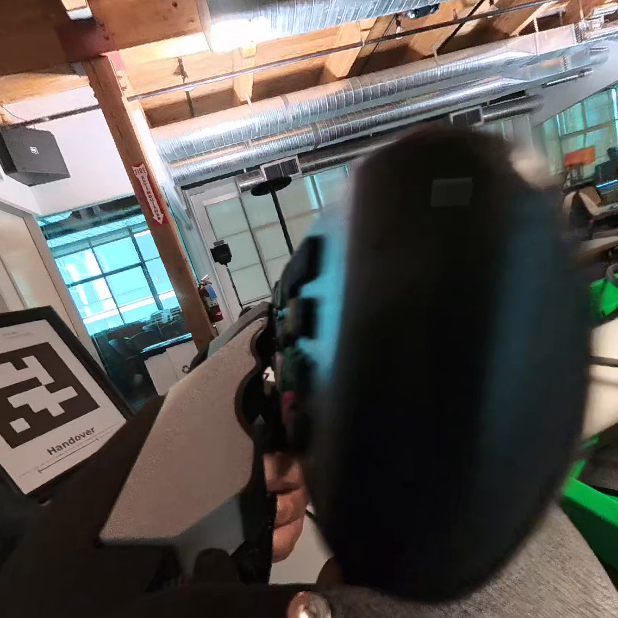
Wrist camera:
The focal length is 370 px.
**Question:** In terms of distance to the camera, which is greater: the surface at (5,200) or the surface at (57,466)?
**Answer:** the surface at (5,200)

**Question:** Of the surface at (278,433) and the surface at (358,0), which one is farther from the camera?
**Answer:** the surface at (358,0)

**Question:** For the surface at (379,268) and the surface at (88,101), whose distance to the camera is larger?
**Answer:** the surface at (88,101)

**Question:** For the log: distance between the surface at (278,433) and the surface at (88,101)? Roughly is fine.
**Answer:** 465 centimetres

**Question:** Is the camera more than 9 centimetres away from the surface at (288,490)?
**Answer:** yes

